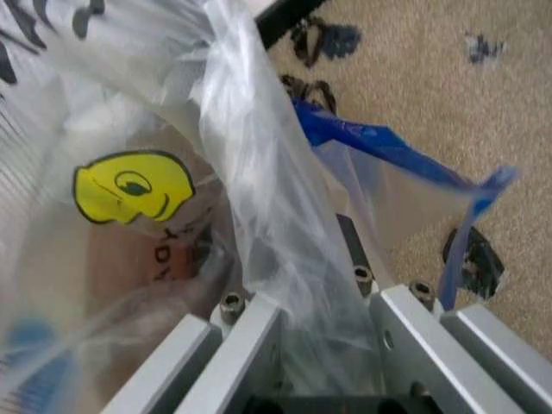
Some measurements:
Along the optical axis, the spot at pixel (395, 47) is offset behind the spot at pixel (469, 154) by 6.1 cm.
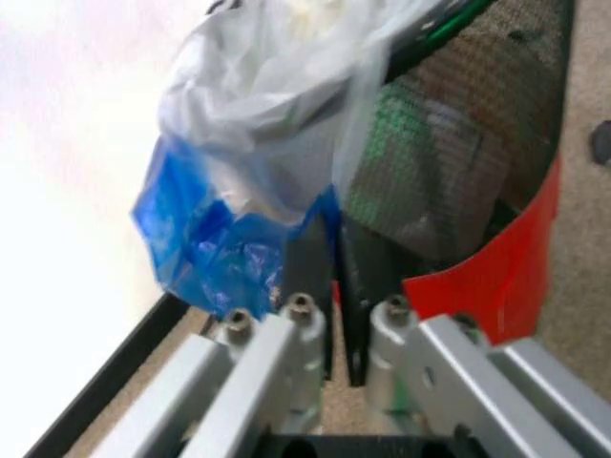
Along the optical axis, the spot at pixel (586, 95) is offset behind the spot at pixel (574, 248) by 6.6 cm.
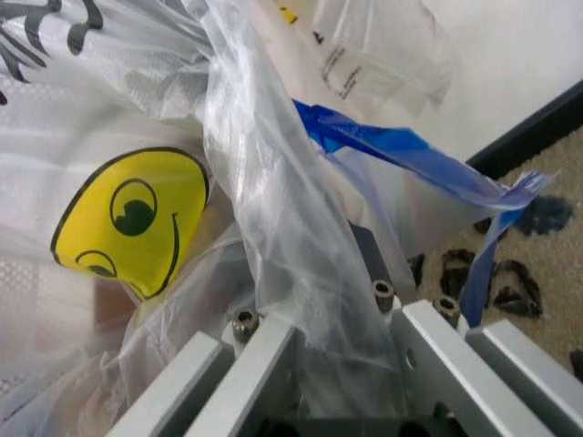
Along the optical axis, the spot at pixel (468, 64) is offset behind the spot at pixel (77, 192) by 21.2 cm.
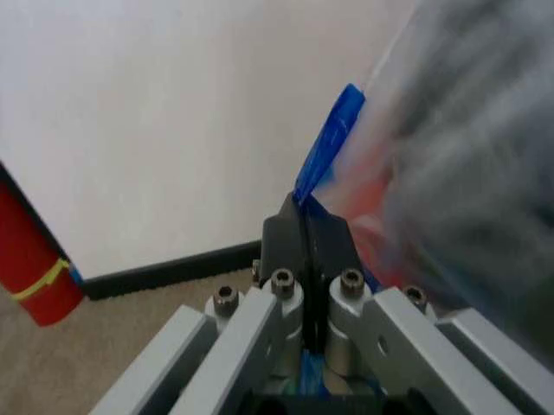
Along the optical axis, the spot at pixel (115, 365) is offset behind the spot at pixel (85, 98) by 7.9 cm.
